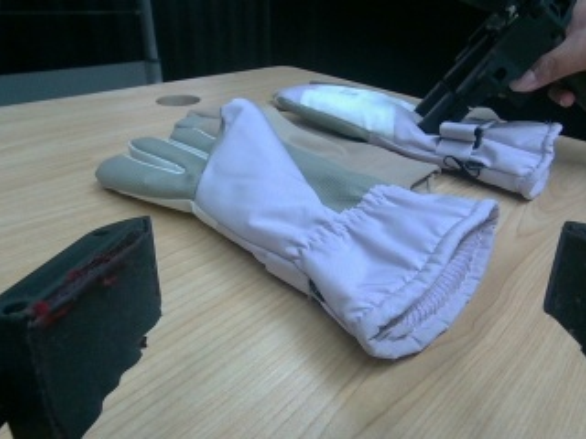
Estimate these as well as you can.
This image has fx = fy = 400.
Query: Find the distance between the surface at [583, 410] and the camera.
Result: Approx. 14.0 centimetres
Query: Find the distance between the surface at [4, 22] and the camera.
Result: Approx. 103.1 centimetres
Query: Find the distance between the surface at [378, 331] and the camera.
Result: Approx. 14.7 centimetres
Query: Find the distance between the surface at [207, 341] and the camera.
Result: Approx. 16.8 centimetres
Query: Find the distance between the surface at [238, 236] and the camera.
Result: Approx. 20.0 centimetres
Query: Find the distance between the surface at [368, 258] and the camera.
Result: Approx. 17.2 centimetres
